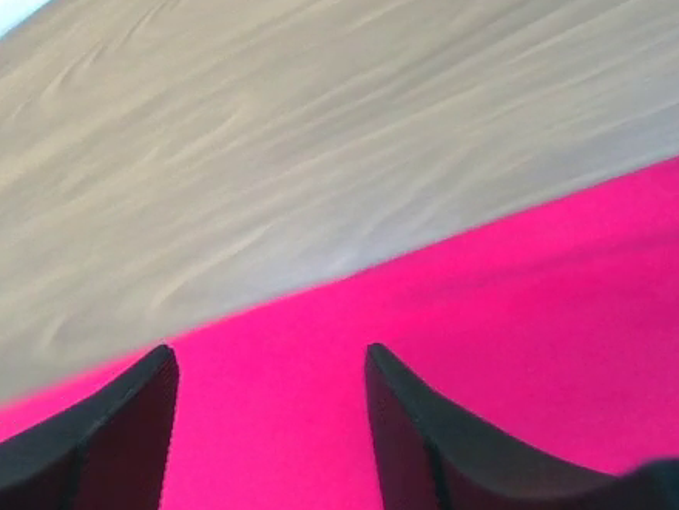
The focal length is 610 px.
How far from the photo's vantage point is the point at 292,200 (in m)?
0.333

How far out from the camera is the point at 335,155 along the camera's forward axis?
0.322m

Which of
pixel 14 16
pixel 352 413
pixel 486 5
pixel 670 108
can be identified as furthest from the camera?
pixel 14 16

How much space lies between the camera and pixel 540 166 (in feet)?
0.913

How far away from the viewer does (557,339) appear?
273 mm

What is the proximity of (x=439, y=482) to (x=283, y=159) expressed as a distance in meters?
0.273

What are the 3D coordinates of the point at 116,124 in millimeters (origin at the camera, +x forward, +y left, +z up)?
(393, 147, 86)

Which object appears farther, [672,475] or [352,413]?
[352,413]

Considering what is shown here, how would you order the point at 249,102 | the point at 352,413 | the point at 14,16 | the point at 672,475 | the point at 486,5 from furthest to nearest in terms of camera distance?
the point at 14,16 → the point at 249,102 → the point at 352,413 → the point at 486,5 → the point at 672,475

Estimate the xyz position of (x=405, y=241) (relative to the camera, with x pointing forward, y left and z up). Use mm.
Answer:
(305, -32, 6)

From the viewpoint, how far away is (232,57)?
352mm

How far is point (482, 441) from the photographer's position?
88 millimetres

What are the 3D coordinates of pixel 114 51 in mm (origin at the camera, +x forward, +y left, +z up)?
(395, 148, 134)

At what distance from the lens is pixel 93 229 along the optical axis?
15.76 inches

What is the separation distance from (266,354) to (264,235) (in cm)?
6.6

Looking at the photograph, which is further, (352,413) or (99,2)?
(99,2)

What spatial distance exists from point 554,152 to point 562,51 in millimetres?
43

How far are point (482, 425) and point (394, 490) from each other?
2.8 cm

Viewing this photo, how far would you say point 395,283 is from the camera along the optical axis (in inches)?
12.05

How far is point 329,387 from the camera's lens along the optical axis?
321mm

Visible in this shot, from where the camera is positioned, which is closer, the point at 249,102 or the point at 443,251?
the point at 443,251

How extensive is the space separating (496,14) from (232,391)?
23.8 centimetres

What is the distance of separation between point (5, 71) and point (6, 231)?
0.397ft
